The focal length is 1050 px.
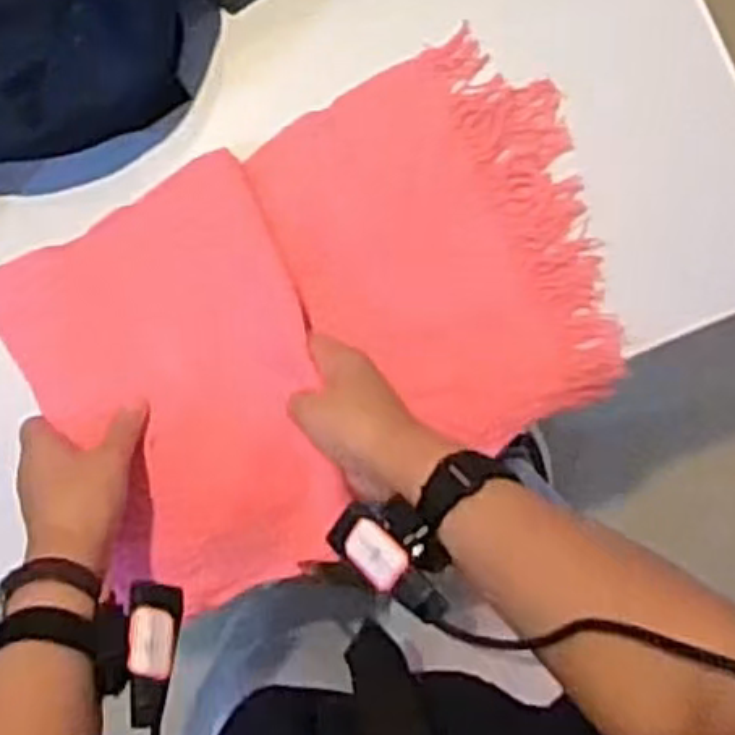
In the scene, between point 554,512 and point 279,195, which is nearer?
point 554,512

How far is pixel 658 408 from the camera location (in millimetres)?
1372

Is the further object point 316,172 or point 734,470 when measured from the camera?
point 734,470

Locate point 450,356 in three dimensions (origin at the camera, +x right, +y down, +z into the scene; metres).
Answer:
(0.054, -0.007, 0.698)

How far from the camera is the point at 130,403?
678 mm

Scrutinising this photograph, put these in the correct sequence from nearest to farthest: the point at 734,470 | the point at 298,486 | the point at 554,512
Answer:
the point at 554,512 → the point at 298,486 → the point at 734,470

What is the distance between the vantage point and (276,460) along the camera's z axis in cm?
69.1

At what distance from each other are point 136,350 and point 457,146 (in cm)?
25.1

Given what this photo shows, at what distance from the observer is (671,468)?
137.2 cm

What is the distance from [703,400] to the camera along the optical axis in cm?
137.3

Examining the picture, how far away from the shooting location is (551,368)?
2.290 ft

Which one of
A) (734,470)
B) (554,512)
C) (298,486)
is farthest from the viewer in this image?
(734,470)

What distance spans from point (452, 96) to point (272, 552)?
0.327 m

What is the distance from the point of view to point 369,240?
69.7cm

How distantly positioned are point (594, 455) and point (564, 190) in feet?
2.336

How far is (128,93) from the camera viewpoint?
0.663 metres

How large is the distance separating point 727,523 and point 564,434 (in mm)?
230

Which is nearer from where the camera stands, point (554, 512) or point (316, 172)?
point (554, 512)

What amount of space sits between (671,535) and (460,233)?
801mm

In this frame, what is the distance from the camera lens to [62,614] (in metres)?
0.540

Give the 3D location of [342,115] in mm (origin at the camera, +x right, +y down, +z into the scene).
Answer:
(-17, -170, 706)

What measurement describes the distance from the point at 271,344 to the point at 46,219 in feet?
0.568

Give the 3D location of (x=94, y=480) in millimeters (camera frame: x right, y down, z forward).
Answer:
(-159, 65, 606)
